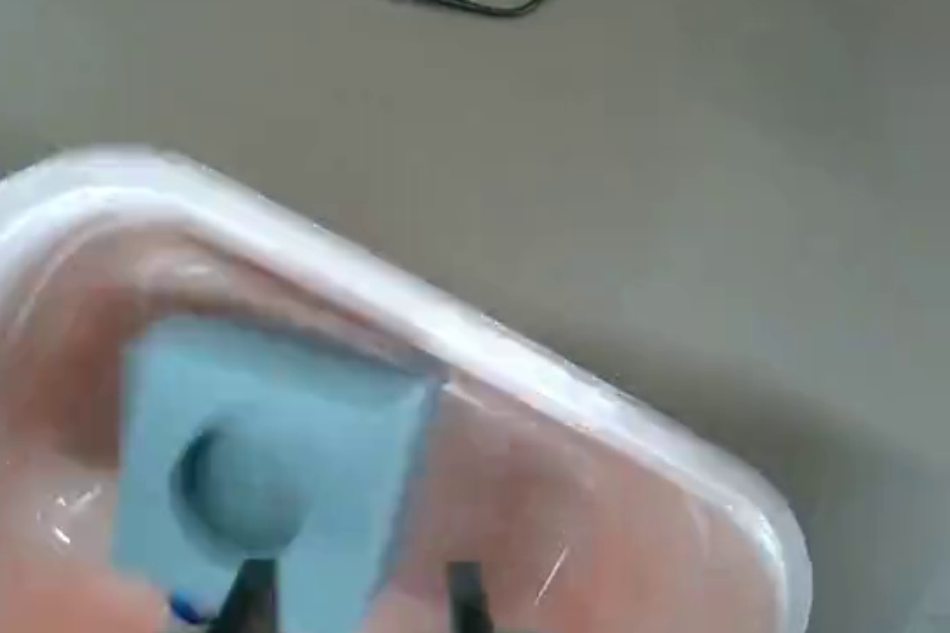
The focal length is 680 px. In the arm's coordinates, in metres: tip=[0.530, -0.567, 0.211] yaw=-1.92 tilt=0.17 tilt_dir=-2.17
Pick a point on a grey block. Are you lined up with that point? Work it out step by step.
Grey block: pixel (267, 471)
Spot straight below the gripper: (337, 461)
Gap right in the image ≈ -0.027 m
Gap up in the image ≈ -0.007 m
Image right, in the arm's axes = (cos(yaw), sin(yaw)) = (cos(-1.92), sin(-1.92)) = (-0.342, -0.940)
Image up, in the arm's axes = (-sin(yaw), cos(yaw)) = (0.940, -0.342)
Move = gap right × image right + gap up × image up = -0.027 × (-0.342, -0.940) + (-0.007) × (0.940, -0.342) = (0.003, 0.028) m
Target = tip + move = (0.530, -0.567) + (0.003, 0.028) = (0.533, -0.539) m
Distance to move = √(0.003² + 0.028²) = 0.028 m
Lined up (within 0.02 m)? 0.028 ≥ 0.02, so no
